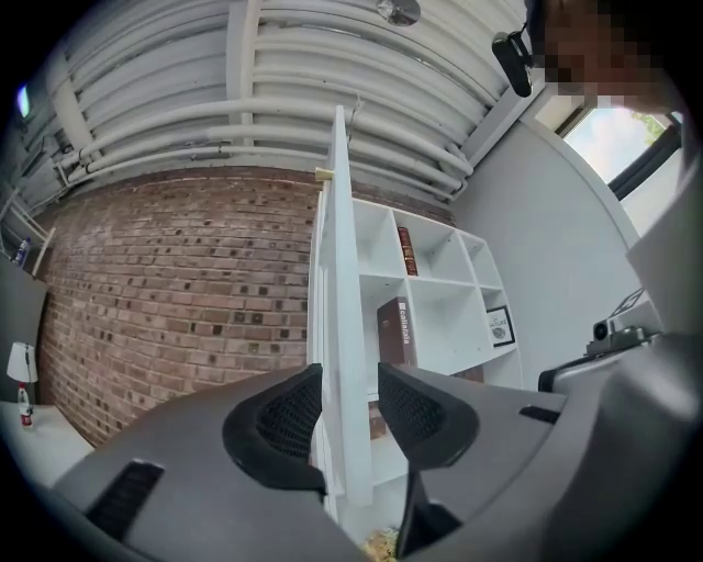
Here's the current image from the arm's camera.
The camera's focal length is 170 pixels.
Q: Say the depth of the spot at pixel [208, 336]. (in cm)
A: around 51.6 centimeters
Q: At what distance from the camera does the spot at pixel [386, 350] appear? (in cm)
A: around 51.5 centimeters
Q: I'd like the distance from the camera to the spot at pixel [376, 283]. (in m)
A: around 0.517 meters
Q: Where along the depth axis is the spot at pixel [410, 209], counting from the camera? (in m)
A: around 1.217 meters
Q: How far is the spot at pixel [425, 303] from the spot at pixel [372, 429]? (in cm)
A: around 63.5 centimeters
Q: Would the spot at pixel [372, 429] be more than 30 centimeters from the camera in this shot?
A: yes
